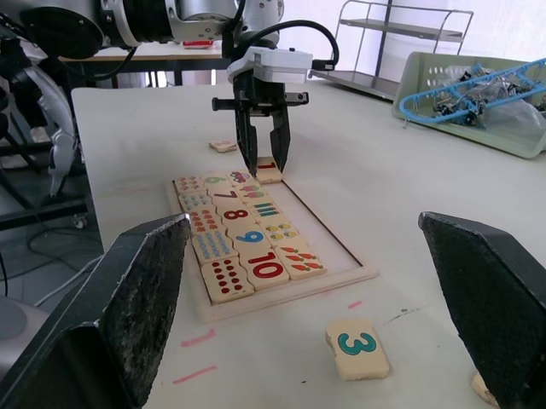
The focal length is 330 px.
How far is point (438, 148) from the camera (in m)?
0.479
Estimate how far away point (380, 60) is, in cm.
101.1
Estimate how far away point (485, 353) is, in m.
0.073
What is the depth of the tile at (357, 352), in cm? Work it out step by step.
Physical span ≈ 3.6 cm
Edges: (345, 319), (367, 378)
Span in the image = √((367 − 345)² + (378 − 319)²) = 63 px
Distance from the camera = focal length × physical span ÷ span in the image = 330 × 3.6 ÷ 63 = 18.9 cm
